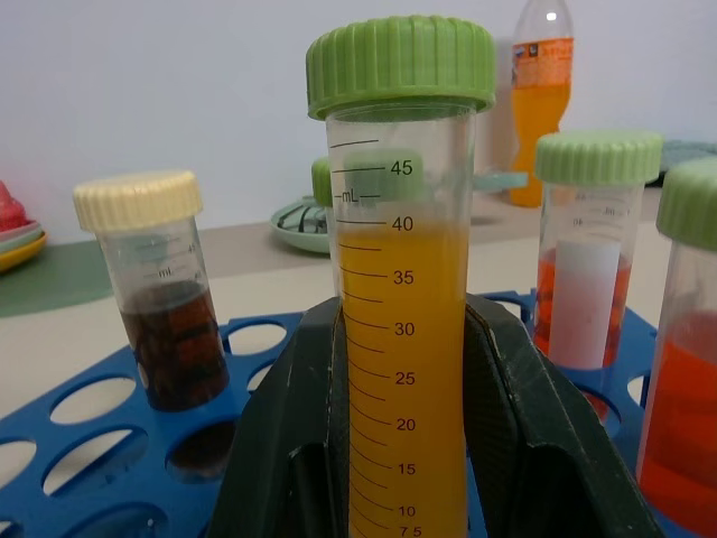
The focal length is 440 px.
Relative to the camera, the yellow tube near <401, 281> sits at a depth of 8.0 centimeters.
Along the camera's viewing axis, the surface at <329, 70> is 7.4 centimeters out.
In the depth comparison of the surface at <24, 417> and the surface at <305, 355>, the closer one is the surface at <305, 355>.
The scene depth at the surface at <398, 511> is 9.2 centimeters.
Looking through the camera, the surface at <589, 390> is about 14.5 centimeters away.
Measured in 3D, the distance from the yellow tube near <401, 281> to the surface at <24, 417> is 15.8 centimeters.
From the lens, the surface at <598, 302> is about 14.5 centimeters away.
The distance from the camera to the surface at <638, 341> is 16.4 centimeters.
